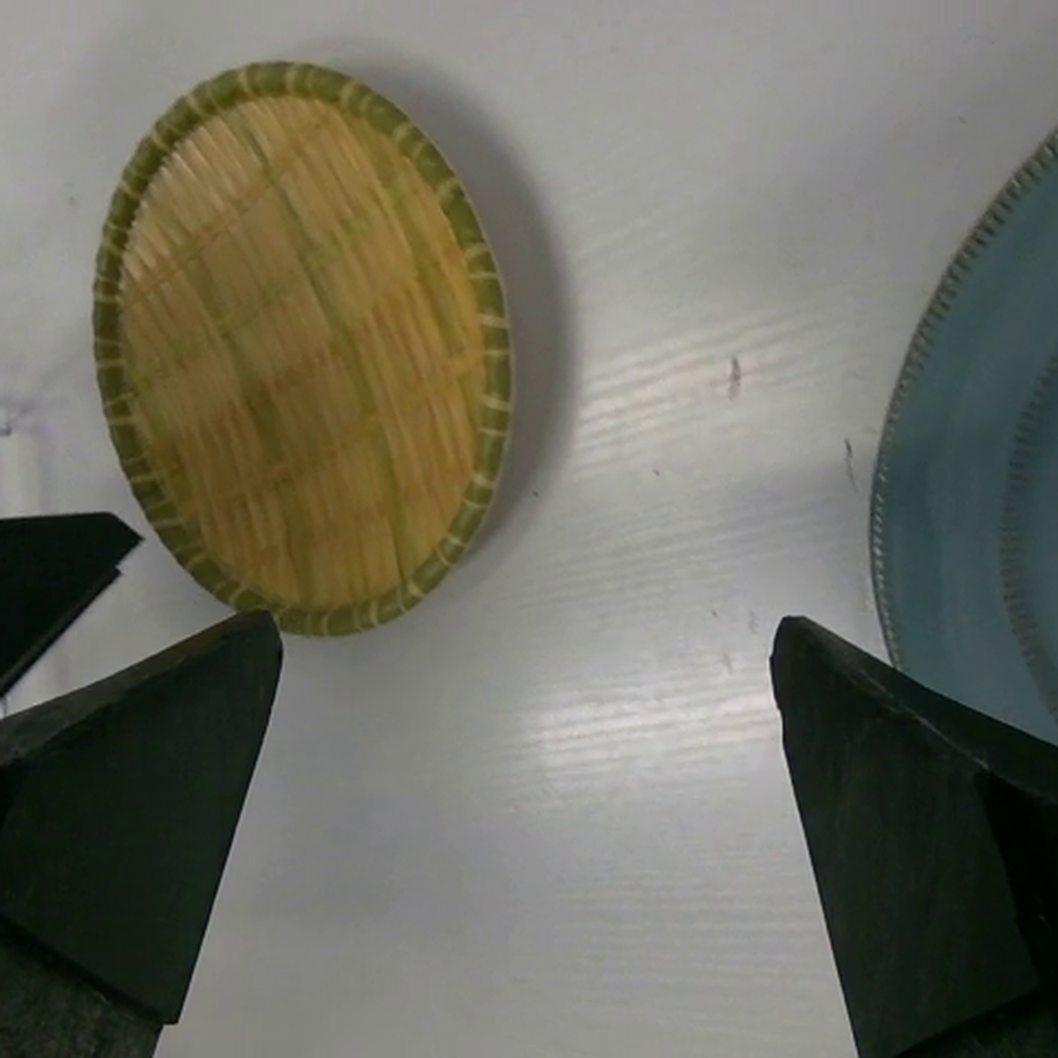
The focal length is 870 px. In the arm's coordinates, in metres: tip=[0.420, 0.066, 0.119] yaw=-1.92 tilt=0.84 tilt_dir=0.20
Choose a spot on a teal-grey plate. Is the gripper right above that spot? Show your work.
Teal-grey plate: at (1056, 479)
Spot straight below the gripper: (726, 533)
Gap right in the image ≈ 0.077 m
Gap up in the image ≈ 0.022 m
Image right, in the arm's axes = (cos(yaw), sin(yaw)) = (cos(-1.92), sin(-1.92)) = (-0.342, -0.940)
Image up, in the arm's axes = (-sin(yaw), cos(yaw)) = (0.940, -0.342)
Move = gap right × image right + gap up × image up = 0.077 × (-0.342, -0.940) + 0.022 × (0.940, -0.342) = (-0.006, -0.080) m
Goal = tip + move = (0.420, 0.066) + (-0.006, -0.080) = (0.414, -0.014) m
Distance to move = √((-0.006)² + (-0.080)²) = 0.080 m
Lined up (within 0.02 m)? 0.080 ≥ 0.02, so no
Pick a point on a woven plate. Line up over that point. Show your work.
Woven plate: at (303, 342)
Spot straight below the gripper: (726, 533)
Gap right in the image ≈ -0.137 m
Gap up in the image ≈ 0.052 m
Image right, in the arm's axes = (cos(yaw), sin(yaw)) = (cos(-1.92), sin(-1.92)) = (-0.342, -0.940)
Image up, in the arm's axes = (-sin(yaw), cos(yaw)) = (0.940, -0.342)
Move = gap right × image right + gap up × image up = -0.137 × (-0.342, -0.940) + 0.052 × (0.940, -0.342) = (0.096, 0.111) m
Goal = tip + move = (0.420, 0.066) + (0.096, 0.111) = (0.516, 0.177) m
Distance to move = √(0.096² + 0.111²) = 0.147 m
Lined up to begin with (within 0.02 m)? 0.147 ≥ 0.02, so no
